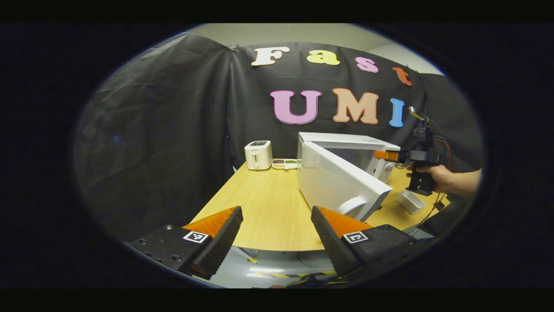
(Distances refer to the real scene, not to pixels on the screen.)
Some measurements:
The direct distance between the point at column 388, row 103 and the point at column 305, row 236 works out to 105 centimetres.
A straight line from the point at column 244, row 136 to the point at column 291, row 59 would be 66 centimetres long.
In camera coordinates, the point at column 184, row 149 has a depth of 56 centimetres.
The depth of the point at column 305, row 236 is 29 centimetres.
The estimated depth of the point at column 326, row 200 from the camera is 29 centimetres.
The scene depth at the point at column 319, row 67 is 66 centimetres.
